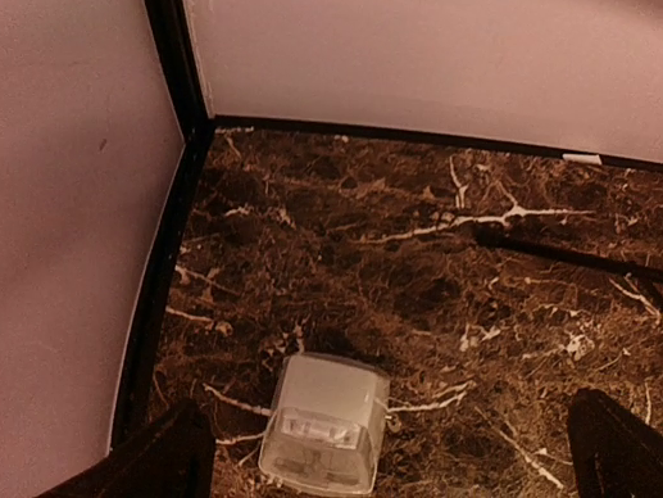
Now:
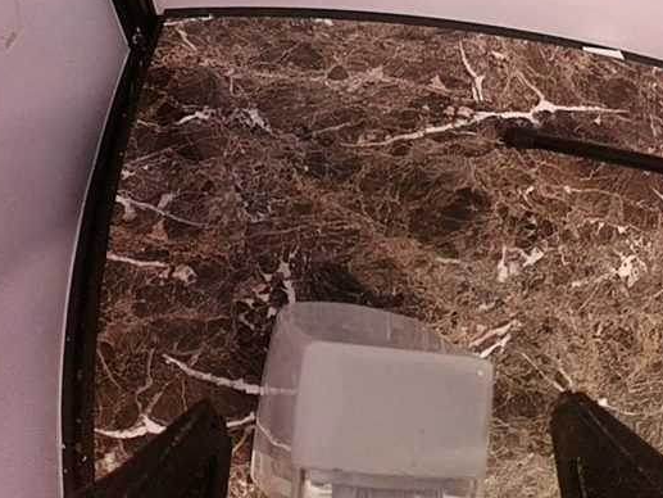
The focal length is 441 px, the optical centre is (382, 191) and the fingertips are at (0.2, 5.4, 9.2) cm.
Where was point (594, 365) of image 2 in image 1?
[537, 421]
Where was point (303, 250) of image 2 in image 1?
[313, 318]
